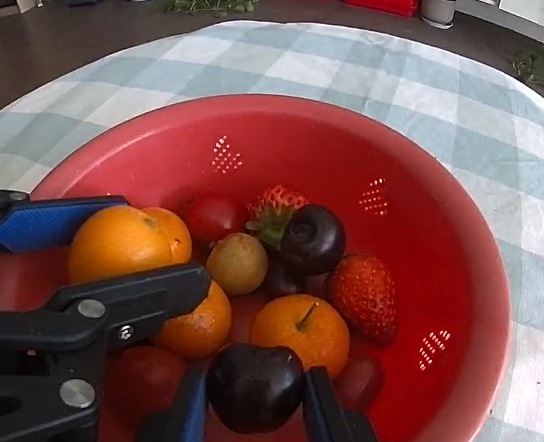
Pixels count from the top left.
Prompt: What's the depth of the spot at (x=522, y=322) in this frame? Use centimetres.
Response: roughly 17.5 cm

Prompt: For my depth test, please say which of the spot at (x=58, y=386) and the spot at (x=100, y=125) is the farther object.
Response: the spot at (x=100, y=125)

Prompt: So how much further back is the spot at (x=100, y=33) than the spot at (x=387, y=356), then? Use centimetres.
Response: roughly 151.7 cm

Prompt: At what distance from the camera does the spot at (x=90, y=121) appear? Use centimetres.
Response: roughly 28.7 cm

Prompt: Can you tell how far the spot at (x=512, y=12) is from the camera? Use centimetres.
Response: roughly 131.6 cm

